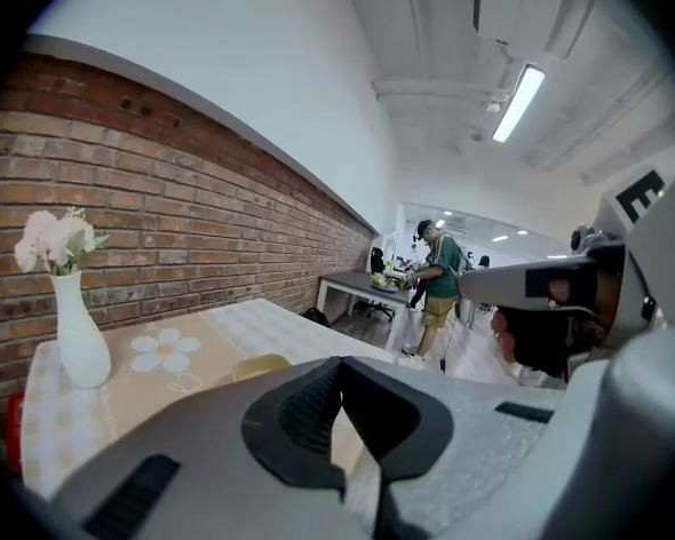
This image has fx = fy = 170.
(1) How far apart are the container at (259,367) and the point at (400,143) in real space, point to point?
Solution: 3.80 m.
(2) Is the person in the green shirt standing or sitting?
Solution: The person in the green shirt is standing.
(3) Can you tell how far the container at (259,367) is from the camera?
Solution: 0.33 m.
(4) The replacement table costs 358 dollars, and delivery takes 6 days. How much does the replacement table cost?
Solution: 358 dollars
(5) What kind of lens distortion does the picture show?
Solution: Wide-angle fisheye distortion with dark corners.
(6) how far away is the point at (265,263) from the camera in this shot
Solution: 0.97 m.
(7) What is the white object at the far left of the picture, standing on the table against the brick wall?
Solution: It is a white vase holding pale flowers.
